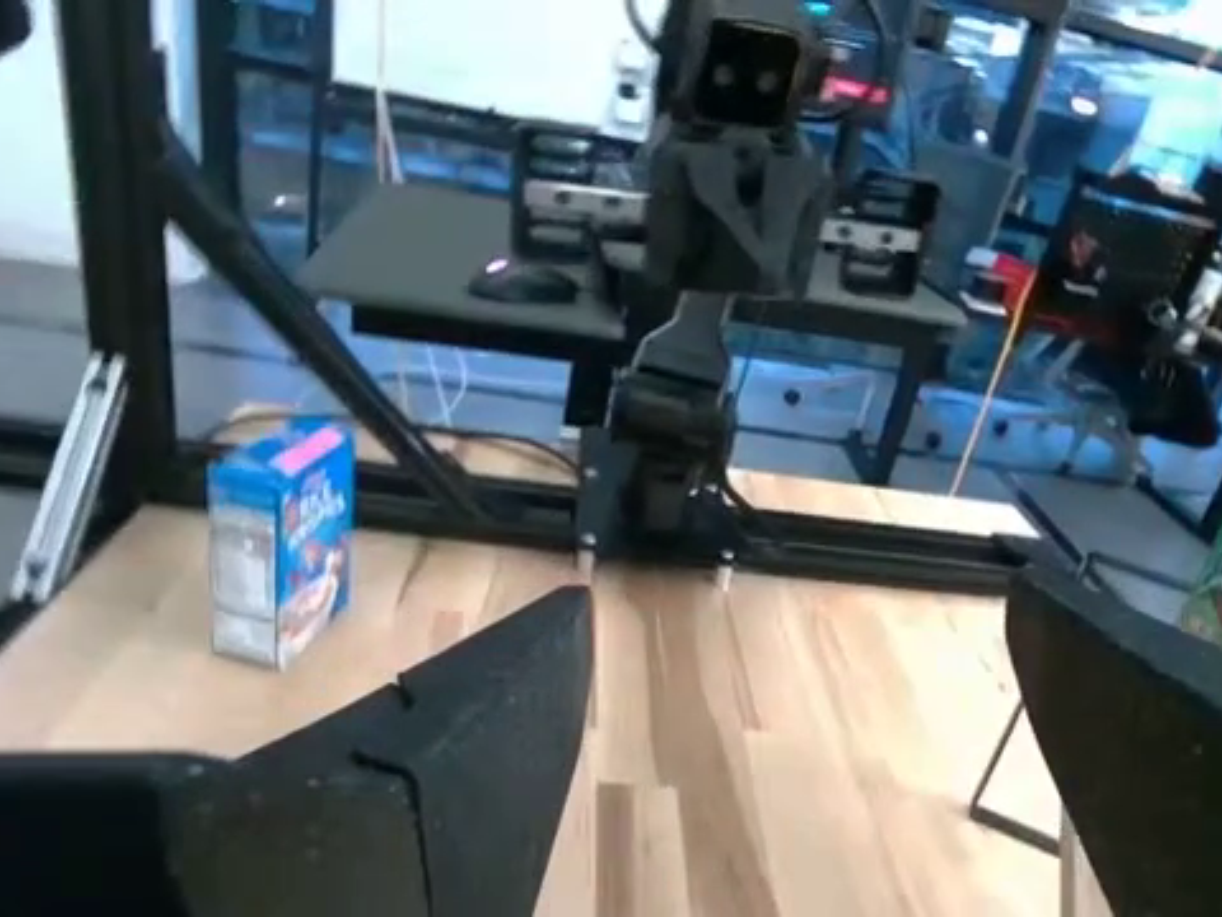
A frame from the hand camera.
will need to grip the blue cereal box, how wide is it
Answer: 8 cm
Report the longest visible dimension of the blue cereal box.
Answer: 13 cm
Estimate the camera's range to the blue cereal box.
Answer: 42 cm
